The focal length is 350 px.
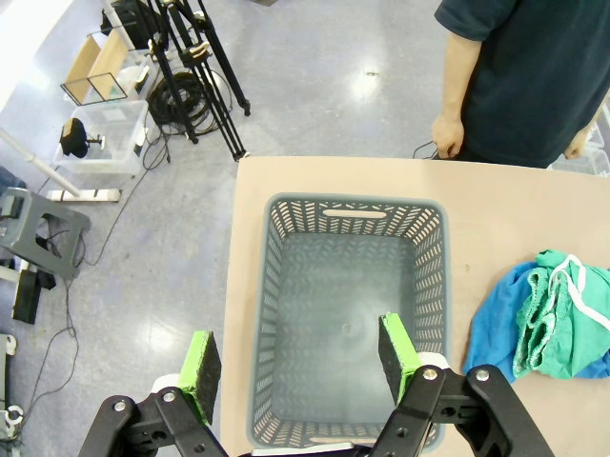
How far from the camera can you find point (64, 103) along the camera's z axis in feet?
6.186

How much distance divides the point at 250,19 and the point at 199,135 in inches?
36.70

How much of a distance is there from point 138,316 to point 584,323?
5.014 feet

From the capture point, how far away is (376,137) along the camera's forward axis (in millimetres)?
1561

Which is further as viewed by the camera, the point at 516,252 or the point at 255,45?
the point at 255,45

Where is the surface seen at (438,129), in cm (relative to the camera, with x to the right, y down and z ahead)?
(30.8, -23.8, 72.4)

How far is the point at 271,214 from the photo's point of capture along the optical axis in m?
0.416

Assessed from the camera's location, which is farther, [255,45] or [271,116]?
[255,45]

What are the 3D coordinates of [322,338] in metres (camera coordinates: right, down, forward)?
(0.026, 0.152, 0.479)

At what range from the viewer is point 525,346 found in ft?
1.347

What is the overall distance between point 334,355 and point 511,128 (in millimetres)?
583

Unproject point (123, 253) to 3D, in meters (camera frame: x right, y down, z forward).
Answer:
(-0.840, 0.097, 1.451)

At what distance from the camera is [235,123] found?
162.3 centimetres

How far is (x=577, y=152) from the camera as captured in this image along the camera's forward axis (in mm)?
667

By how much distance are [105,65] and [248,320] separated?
1.645 m

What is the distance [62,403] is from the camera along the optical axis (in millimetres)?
1241

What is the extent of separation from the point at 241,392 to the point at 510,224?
0.513m

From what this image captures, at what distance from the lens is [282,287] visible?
50.2cm

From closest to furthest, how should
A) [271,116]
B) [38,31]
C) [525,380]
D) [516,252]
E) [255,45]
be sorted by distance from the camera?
[525,380], [516,252], [38,31], [271,116], [255,45]

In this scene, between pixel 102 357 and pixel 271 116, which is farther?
pixel 271 116

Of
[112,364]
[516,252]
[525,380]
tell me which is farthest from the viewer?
[112,364]

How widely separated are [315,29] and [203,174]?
3.651ft

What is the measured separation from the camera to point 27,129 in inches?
72.28
